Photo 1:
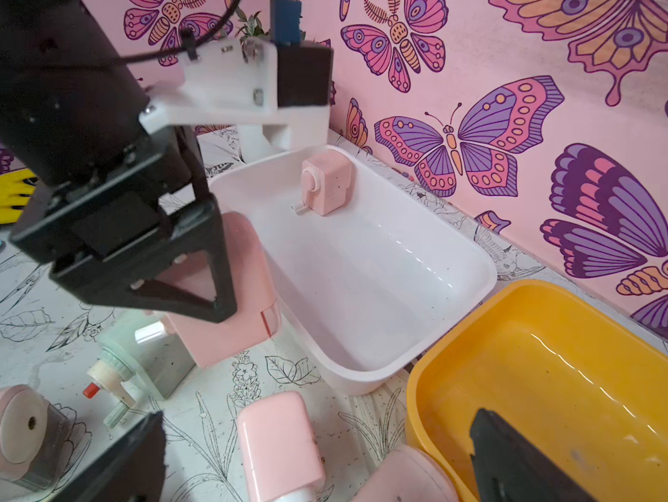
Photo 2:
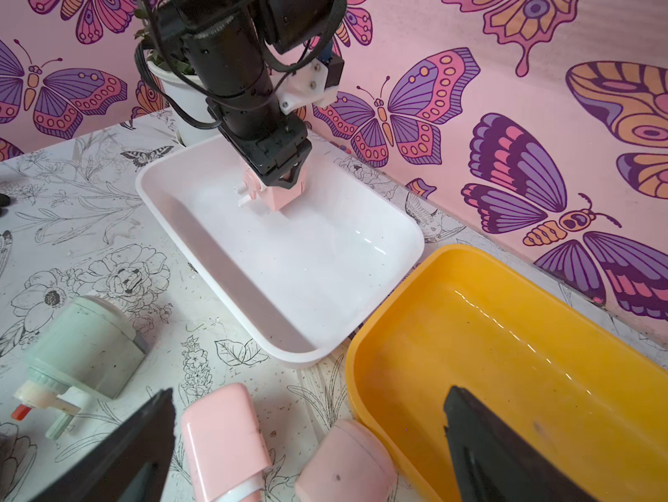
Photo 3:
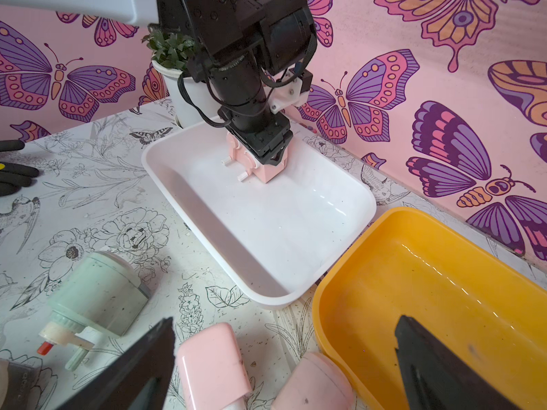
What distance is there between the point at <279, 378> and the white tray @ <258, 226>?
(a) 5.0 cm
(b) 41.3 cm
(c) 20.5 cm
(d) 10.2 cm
(c)
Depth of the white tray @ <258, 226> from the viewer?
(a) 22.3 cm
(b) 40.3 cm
(b)
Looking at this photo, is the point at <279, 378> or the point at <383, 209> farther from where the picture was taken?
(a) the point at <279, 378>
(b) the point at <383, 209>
(b)
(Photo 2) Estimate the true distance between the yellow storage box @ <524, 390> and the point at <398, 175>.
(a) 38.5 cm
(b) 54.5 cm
(a)
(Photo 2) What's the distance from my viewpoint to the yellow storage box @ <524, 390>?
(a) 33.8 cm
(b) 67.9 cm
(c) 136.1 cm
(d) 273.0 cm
(a)
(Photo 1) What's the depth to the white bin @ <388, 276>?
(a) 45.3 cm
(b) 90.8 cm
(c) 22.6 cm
(a)
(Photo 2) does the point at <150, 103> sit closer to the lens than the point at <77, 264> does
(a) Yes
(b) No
(b)
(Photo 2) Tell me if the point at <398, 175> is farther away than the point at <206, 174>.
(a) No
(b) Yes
(b)
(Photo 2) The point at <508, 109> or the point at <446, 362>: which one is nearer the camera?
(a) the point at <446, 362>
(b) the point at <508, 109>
(a)
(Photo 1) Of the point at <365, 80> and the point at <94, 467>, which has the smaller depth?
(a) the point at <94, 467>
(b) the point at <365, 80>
(a)
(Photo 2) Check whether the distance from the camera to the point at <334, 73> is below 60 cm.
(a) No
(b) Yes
(b)
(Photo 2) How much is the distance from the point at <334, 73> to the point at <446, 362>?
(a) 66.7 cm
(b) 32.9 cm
(b)
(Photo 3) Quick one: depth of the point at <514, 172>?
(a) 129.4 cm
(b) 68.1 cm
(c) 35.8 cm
(c)
